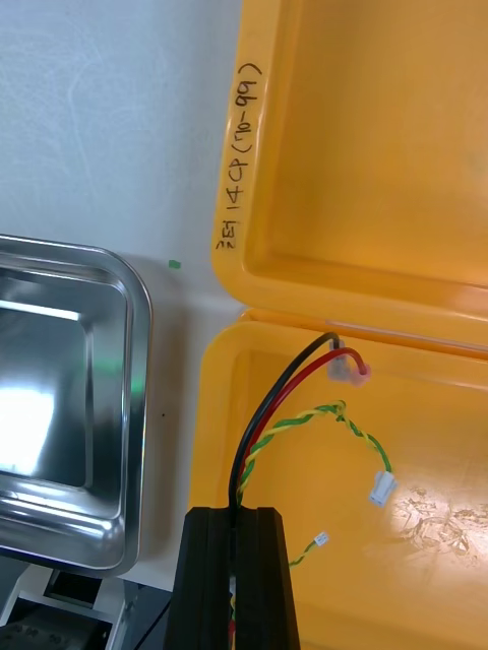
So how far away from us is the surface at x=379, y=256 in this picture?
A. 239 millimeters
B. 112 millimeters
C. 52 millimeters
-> A
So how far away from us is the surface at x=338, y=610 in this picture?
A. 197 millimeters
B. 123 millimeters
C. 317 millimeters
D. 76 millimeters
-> C
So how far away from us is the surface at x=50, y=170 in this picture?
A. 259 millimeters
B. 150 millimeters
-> A
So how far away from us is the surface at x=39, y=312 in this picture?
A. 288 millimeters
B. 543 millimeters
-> A
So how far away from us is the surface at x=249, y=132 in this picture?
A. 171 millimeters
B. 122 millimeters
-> A
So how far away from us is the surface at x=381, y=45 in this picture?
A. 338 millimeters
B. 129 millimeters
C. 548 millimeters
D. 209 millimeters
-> D
